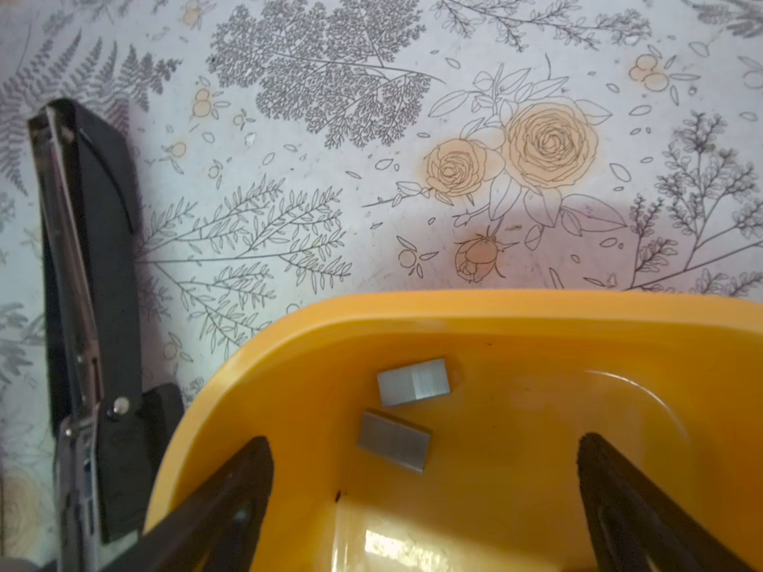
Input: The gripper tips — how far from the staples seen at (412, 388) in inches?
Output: 1.1 in
